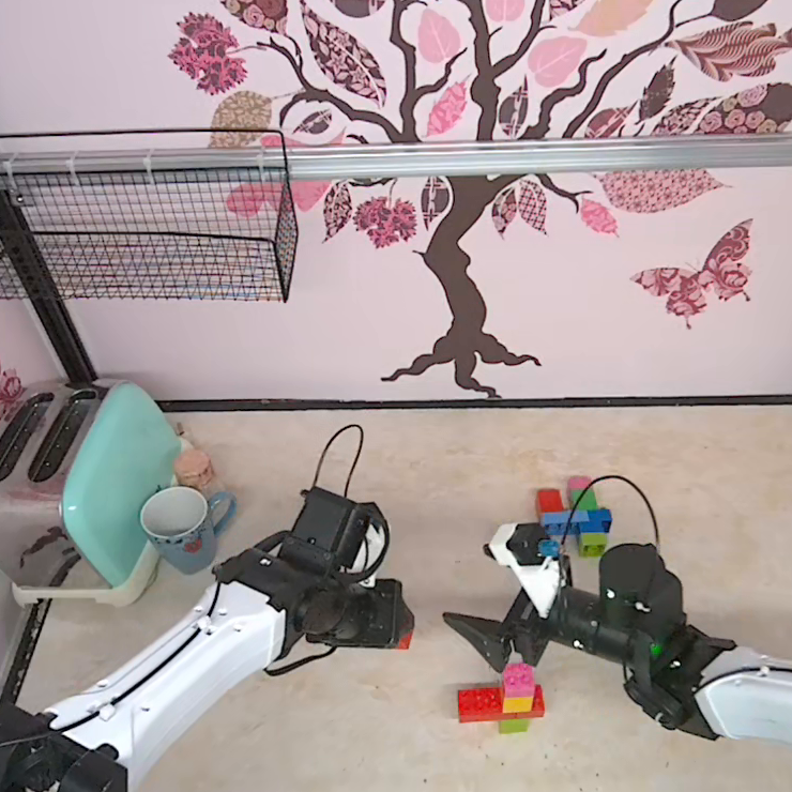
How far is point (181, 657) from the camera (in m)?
0.521
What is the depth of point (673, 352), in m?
1.222
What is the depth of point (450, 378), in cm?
124.4
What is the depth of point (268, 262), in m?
0.850
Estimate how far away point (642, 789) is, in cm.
86.1
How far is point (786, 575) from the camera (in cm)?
104.2
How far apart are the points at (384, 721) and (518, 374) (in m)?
0.589
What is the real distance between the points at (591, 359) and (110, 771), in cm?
96.6
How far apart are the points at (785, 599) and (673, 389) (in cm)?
39.9
